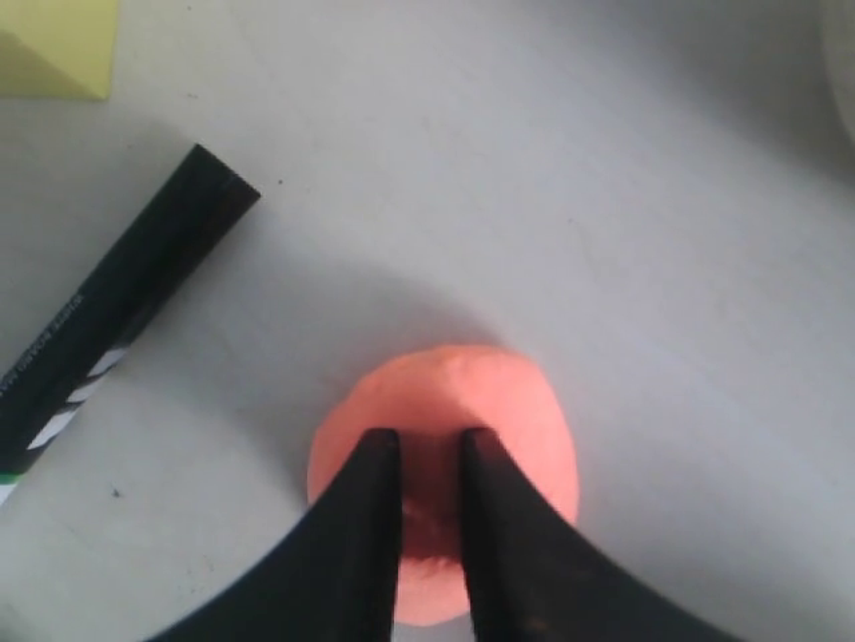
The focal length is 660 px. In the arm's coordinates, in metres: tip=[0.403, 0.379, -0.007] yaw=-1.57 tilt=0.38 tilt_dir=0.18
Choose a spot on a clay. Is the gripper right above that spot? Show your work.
Clay: pixel (437, 393)
Spot straight below the gripper: (433, 480)
Offset right in the image ≈ 0.000 m
Offset up in the image ≈ 0.016 m
Image right, in the arm's axes = (cos(yaw), sin(yaw)) = (cos(-1.57), sin(-1.57)) = (0.001, -1.000)
Image up, in the arm's axes = (-sin(yaw), cos(yaw)) = (1.000, 0.001)
Move = offset right × image right + offset up × image up = 0.000 × (0.001, -1.000) + 0.016 × (1.000, 0.001) = (0.016, 0.000) m
New position = tip + move = (0.403, 0.379) + (0.016, 0.000) = (0.419, 0.379) m
Distance to move = √(0.016² + 0.000²) = 0.016 m
Lined up (within 0.02 m)? 0.016 < 0.02, so yes
